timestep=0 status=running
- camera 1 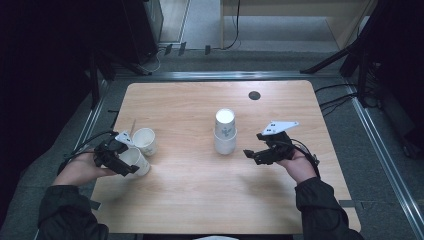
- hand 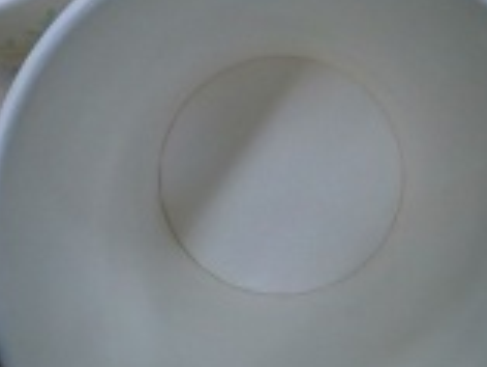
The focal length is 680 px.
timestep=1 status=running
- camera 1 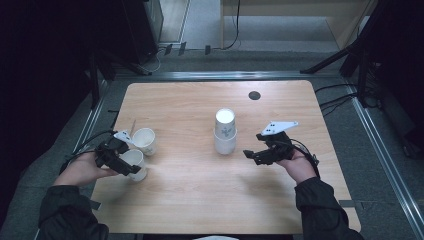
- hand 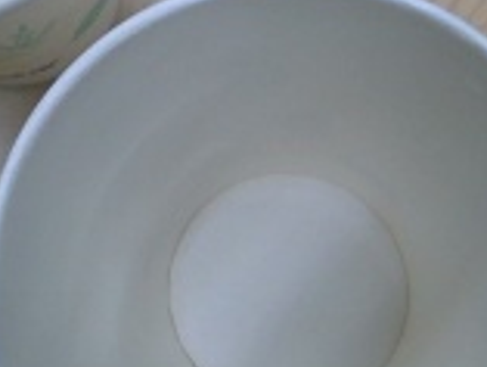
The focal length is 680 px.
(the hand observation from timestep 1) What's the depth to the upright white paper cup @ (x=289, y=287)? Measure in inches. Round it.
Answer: 6 inches.
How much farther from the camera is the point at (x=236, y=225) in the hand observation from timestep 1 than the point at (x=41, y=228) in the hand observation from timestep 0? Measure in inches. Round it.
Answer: 2 inches.
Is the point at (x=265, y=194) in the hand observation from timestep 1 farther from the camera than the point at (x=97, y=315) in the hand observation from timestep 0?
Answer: Yes.
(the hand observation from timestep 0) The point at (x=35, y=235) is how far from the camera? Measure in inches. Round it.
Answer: 3 inches.
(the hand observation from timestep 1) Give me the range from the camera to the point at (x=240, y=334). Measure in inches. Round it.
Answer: 6 inches.
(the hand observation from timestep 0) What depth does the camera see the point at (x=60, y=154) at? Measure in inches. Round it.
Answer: 4 inches.
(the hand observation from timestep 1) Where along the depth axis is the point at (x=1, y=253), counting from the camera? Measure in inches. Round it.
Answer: 3 inches.
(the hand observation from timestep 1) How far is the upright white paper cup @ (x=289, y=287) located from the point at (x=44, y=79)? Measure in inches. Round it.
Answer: 3 inches.
